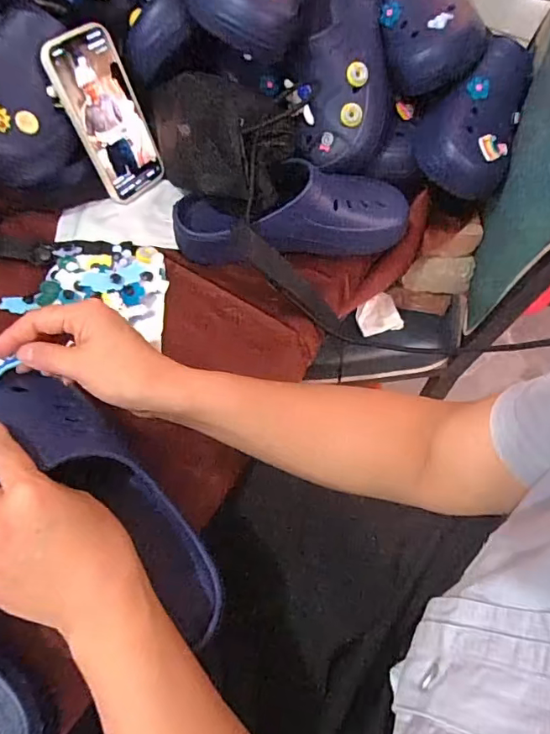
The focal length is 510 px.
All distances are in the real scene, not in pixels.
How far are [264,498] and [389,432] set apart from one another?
0.134 metres

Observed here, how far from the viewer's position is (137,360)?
367 millimetres

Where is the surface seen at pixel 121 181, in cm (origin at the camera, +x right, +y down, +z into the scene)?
(-17.6, -21.3, 58.3)

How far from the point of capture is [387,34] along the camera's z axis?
1.927 feet

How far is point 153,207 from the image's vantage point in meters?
0.597

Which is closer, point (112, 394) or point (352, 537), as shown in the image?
point (112, 394)

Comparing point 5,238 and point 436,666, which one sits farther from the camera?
point 5,238

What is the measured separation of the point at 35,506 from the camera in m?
0.295

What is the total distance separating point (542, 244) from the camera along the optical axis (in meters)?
0.565

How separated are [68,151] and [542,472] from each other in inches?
20.96

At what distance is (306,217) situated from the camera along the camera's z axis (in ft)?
1.755

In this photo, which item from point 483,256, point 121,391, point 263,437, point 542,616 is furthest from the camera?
point 483,256

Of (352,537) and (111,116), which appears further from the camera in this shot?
(111,116)

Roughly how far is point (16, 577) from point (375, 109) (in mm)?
580

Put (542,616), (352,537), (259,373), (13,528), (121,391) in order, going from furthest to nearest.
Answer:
1. (259,373)
2. (352,537)
3. (121,391)
4. (13,528)
5. (542,616)

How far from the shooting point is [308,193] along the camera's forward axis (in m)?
0.516

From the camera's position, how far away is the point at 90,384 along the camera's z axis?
36.4 cm

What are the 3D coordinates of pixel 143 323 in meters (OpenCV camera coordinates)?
(-0.132, -0.043, 0.510)

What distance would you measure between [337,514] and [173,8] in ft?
1.733

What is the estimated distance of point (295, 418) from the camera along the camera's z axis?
405mm

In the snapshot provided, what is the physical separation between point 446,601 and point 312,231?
0.384 meters

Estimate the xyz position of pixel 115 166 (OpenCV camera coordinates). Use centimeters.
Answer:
(-18.0, -22.6, 57.2)

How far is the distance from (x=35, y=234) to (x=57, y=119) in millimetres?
122
